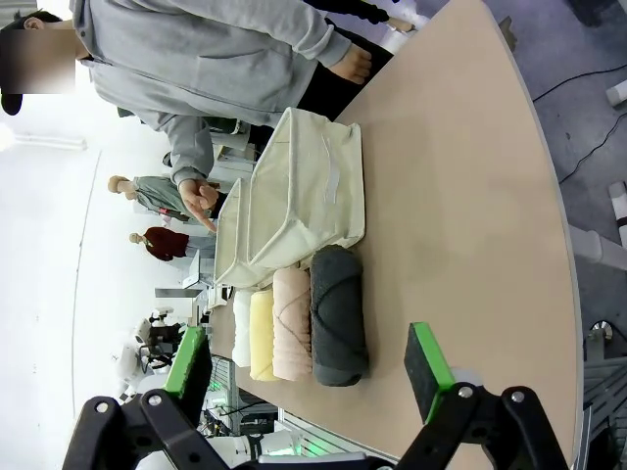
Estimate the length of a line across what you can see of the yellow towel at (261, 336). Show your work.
Physical span ≈ 20.5 cm
Edge pixels: (259, 292), (263, 380)
Span in pixels = sqrt((263 - 259)^2 + (380 - 292)^2) = 88 px
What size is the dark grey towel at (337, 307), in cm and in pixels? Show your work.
Physical span ≈ 20.7 cm
Edge pixels: (335, 245), (341, 386)
Span in pixels = sqrt((341 - 335)^2 + (386 - 245)^2) = 141 px
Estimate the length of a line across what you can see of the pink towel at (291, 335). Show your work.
Physical span ≈ 21.5 cm
Edge pixels: (291, 267), (291, 380)
Span in pixels = 380 - 267 = 113 px
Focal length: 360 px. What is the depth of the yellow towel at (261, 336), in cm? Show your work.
Distance from the camera = focal length * physical span / span in pixels = 360 * 20.5 / 88 = 83.9 cm
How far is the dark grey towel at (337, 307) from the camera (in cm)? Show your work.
Distance from the camera = focal length * physical span / span in pixels = 360 * 20.7 / 141 = 52.9 cm
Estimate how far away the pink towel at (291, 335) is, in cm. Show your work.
Distance from the camera = focal length * physical span / span in pixels = 360 * 21.5 / 113 = 68.5 cm
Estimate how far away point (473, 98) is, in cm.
36.7
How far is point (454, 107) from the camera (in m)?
0.398
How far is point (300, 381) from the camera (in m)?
0.705
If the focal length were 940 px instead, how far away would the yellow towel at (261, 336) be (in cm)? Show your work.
Distance from the camera = focal length * physical span / span in pixels = 940 * 20.5 / 88 = 219.0 cm
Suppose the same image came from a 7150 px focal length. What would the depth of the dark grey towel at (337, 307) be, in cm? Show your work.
Distance from the camera = focal length * physical span / span in pixels = 7150 * 20.7 / 141 = 1049.7 cm
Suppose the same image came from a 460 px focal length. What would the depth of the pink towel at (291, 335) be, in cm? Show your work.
Distance from the camera = focal length * physical span / span in pixels = 460 * 21.5 / 113 = 87.5 cm
